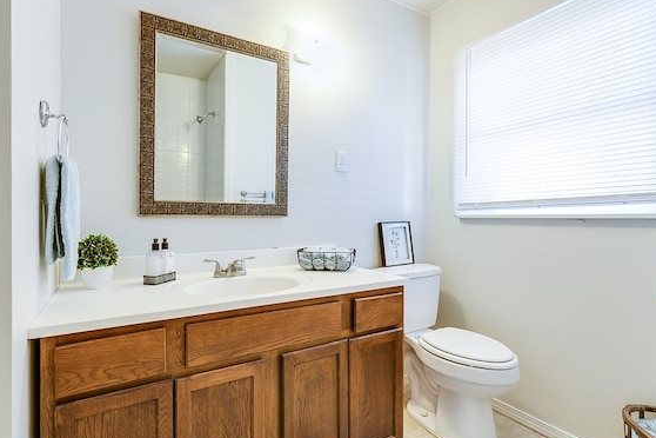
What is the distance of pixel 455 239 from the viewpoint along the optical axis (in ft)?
7.04

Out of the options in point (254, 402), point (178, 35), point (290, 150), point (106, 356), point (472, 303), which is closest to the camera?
point (106, 356)

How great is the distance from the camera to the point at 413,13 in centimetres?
221

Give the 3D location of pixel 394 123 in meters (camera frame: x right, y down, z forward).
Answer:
(0.41, -0.60, 2.14)

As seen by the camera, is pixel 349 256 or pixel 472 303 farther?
pixel 472 303

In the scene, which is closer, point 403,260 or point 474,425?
point 474,425

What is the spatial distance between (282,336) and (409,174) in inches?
56.8

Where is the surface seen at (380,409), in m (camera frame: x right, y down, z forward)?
(0.21, 0.77, 1.39)

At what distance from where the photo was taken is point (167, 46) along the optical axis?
1392 mm

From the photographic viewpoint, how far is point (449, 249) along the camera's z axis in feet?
7.15

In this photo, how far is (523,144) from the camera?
1.82 m

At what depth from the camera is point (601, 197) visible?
1.53m

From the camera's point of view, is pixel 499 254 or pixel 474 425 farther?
pixel 499 254

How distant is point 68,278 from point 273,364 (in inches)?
26.2

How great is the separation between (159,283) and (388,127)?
1558mm

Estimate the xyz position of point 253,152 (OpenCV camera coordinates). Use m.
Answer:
(-0.36, -0.32, 1.61)

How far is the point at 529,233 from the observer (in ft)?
5.85

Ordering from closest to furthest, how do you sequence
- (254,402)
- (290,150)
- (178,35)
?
(254,402)
(178,35)
(290,150)

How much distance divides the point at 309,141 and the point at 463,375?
4.34 ft

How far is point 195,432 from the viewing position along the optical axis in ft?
3.22

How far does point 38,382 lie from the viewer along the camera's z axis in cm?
81

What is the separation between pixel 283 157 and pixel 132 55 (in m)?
0.76

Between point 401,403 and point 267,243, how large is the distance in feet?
3.04
